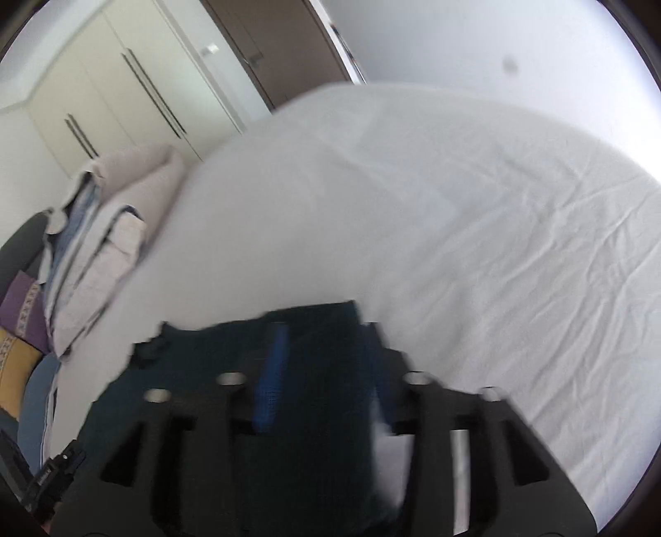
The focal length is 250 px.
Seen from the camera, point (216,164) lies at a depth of 82.0 cm.
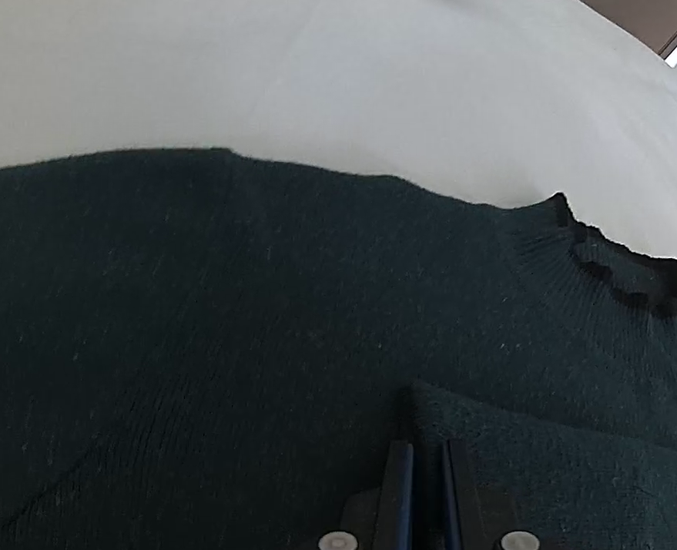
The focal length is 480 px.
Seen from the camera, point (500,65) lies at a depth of 35.9 cm.
